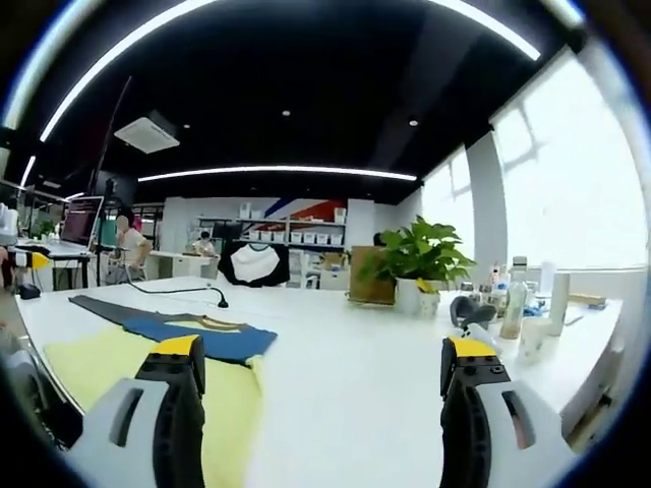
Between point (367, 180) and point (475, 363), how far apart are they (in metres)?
4.962

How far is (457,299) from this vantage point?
0.567 metres

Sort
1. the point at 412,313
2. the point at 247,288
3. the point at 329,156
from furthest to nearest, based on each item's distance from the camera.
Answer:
1. the point at 329,156
2. the point at 247,288
3. the point at 412,313

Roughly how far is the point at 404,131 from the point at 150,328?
124.28 inches

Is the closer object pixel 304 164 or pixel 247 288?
pixel 247 288

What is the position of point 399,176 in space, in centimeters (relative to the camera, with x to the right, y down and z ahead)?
(150.0, -131.8, 390.8)

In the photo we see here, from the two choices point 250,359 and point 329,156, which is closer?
point 250,359

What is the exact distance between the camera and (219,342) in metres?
0.355

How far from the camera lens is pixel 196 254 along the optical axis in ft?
13.280

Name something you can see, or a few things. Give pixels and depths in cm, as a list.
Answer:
- potted plant (417, 264): 67.5 cm

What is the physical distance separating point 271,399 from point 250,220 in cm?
559.9

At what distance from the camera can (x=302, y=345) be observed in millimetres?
417

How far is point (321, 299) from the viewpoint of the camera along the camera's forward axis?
93.4 cm

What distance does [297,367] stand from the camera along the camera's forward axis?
12.44 inches

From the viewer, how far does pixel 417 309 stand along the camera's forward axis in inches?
26.38

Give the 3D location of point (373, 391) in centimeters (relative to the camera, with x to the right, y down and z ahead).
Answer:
(7.2, 21.2, 24.6)

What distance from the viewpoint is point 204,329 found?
1.320ft

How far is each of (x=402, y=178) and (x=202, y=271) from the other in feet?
14.682
